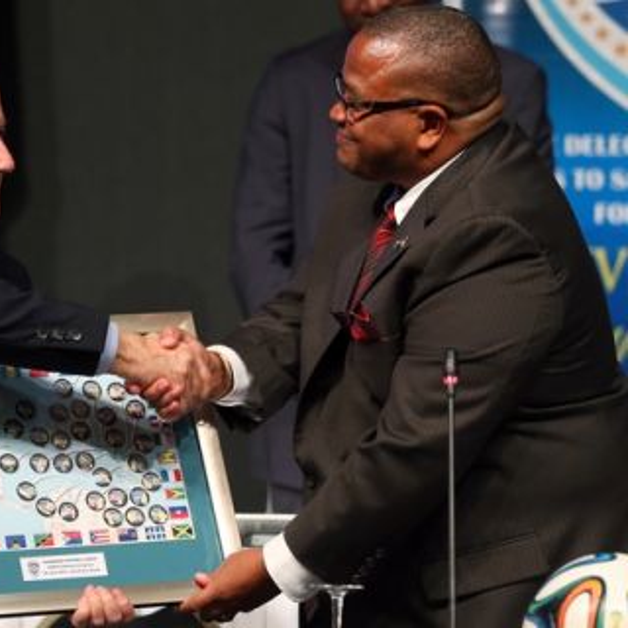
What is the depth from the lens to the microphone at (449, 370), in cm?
740.5
